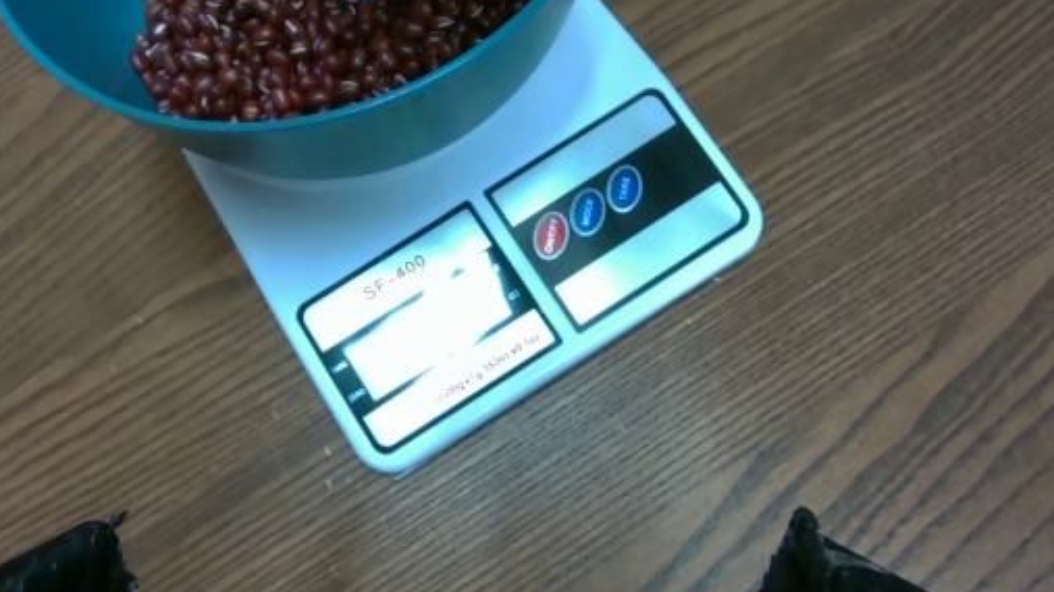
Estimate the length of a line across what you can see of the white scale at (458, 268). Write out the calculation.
Physical span ≈ 15.1 cm
Opposite edges: (281, 323), (675, 87)
Span in pixels = sqrt((675 - 281)^2 + (323 - 87)^2) = 459 px
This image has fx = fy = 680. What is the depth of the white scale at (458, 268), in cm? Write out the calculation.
Distance = focal length * physical span / span in pixels = 680 * 15.1 / 459 = 22.4 cm
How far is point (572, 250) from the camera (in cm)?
21.6
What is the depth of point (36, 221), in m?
0.262
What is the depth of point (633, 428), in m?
0.217
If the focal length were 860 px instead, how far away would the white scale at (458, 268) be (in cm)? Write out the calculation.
Distance = focal length * physical span / span in pixels = 860 * 15.1 / 459 = 28.3 cm
